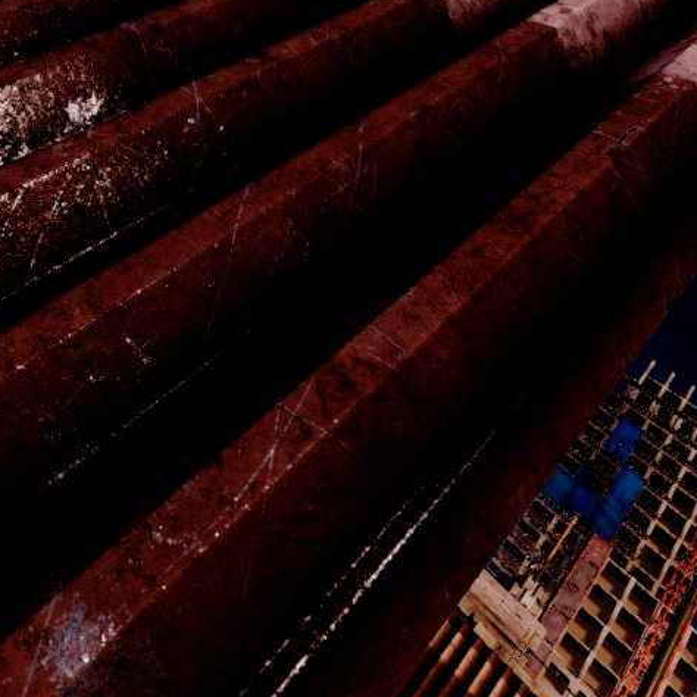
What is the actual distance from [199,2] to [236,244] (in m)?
1.26

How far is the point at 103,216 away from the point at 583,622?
87.2 m

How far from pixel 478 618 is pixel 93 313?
1997 cm

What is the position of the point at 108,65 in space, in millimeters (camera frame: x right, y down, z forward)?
(-810, -955, 1502)

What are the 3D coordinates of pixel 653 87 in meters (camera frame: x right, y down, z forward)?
(0.93, -0.80, 1.38)

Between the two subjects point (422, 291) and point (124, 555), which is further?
point (422, 291)

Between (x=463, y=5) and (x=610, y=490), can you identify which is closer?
(x=463, y=5)

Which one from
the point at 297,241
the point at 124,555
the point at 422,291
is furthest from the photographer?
the point at 297,241

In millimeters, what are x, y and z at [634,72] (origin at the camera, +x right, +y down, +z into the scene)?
(1012, -978, 1598)

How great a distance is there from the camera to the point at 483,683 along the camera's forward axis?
14148 millimetres

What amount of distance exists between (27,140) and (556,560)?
286 ft

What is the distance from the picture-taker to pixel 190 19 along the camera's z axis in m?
1.62

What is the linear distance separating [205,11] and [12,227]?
3.69 feet

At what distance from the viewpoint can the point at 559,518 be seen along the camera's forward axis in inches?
2861

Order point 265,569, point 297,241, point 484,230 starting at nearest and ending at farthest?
point 265,569, point 484,230, point 297,241

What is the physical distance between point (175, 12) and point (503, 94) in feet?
3.99

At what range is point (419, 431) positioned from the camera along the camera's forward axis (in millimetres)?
912

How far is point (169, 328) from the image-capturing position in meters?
1.00

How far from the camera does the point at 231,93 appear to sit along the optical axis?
138cm

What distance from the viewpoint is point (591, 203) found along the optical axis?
116 cm

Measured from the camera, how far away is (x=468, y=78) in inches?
55.2

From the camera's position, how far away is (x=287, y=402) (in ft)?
2.77

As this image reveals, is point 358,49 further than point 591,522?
No
